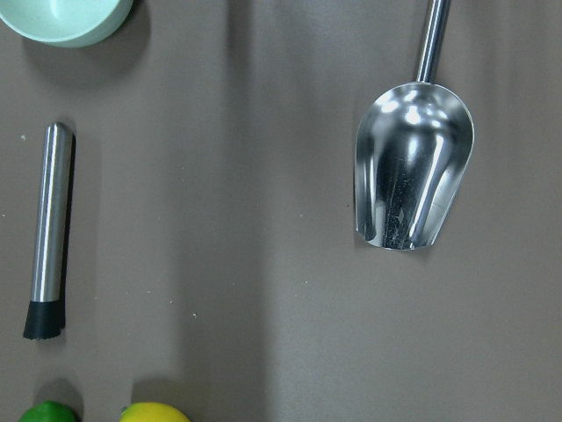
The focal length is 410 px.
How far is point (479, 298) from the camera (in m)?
0.372
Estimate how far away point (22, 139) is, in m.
0.411
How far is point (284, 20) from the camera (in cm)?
39.1
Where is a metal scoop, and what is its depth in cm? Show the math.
Location: (416, 131)
Edge pixels: (369, 108), (473, 143)
Span in the image = √((473 − 369)² + (143 − 108)²) = 110 px
True span ≈ 9.0 cm
Depth = focal length × true span / span in the image = 410 × 9.0 / 110 = 33.5 cm
